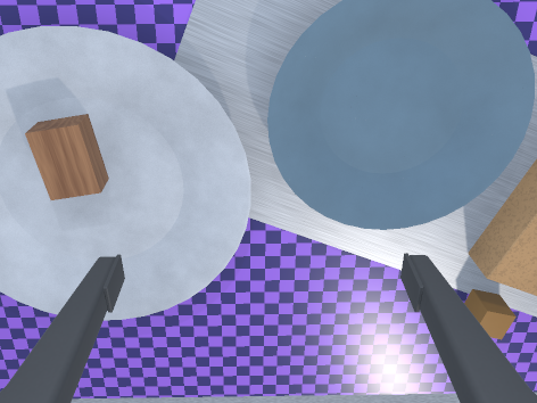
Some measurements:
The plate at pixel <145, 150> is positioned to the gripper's left.
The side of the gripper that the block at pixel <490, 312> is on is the right.
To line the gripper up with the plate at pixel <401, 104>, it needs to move 11.1 cm to the right.
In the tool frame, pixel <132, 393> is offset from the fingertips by 12.8 cm to the left, 35.6 cm down and 21.2 cm forward.
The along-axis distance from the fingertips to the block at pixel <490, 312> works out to 20.0 cm.
